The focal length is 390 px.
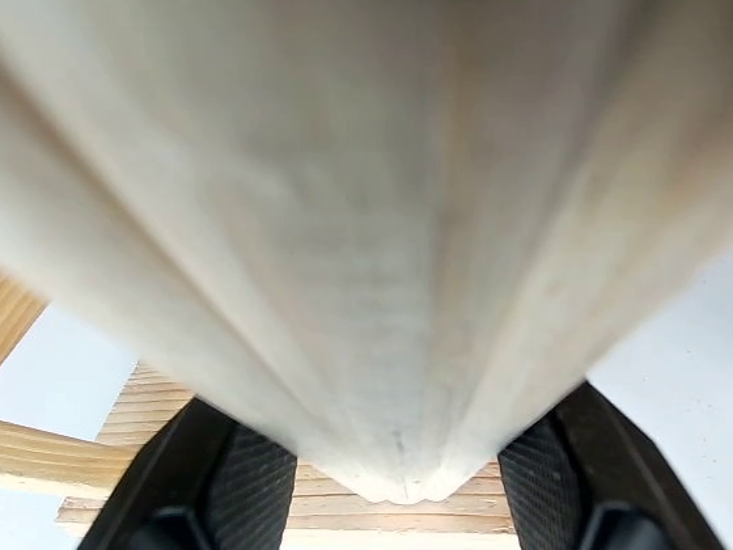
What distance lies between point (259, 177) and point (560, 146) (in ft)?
0.098

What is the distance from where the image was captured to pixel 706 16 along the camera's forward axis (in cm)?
3.6

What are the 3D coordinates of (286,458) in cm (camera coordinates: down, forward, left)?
(3.6, 7.6, 1.6)

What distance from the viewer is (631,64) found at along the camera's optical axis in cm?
3.7

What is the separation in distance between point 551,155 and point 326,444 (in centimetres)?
5.7

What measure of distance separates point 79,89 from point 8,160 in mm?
11

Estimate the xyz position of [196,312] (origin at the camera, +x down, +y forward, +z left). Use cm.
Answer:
(0.5, 5.1, 2.1)

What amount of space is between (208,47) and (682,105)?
45 millimetres

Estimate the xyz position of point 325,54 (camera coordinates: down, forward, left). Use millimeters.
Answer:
(-19, 36, 4)

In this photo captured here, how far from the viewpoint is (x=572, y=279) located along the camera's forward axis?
47mm

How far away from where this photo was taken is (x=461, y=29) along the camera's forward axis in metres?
0.035

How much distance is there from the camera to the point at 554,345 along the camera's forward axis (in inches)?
2.09

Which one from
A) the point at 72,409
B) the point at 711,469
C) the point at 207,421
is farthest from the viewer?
the point at 72,409

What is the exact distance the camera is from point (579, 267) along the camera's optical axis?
4.6 cm

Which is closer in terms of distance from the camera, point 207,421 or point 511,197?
point 511,197

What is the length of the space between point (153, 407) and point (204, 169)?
0.163 m

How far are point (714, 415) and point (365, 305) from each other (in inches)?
8.93

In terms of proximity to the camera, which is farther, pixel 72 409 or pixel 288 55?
pixel 72 409

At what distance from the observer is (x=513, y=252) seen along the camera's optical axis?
4.4 centimetres

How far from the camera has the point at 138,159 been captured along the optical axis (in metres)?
0.041

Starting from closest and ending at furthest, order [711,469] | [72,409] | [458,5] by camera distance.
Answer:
1. [458,5]
2. [711,469]
3. [72,409]

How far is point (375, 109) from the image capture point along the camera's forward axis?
1.48 inches
